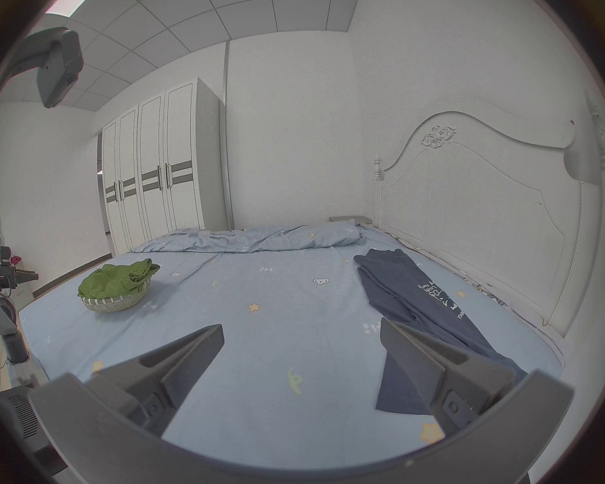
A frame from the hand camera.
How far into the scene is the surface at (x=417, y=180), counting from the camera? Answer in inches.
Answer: Around 30.2 in.
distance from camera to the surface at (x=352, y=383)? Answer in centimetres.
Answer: 22.1 cm, roughly.
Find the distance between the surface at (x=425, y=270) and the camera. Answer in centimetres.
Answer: Maybe 56.2 cm.
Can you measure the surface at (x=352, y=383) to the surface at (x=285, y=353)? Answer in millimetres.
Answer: Best guess: 133 mm.
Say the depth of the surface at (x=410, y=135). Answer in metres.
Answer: It's about 0.754 m away.
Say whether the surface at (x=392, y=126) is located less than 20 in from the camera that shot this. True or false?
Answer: False
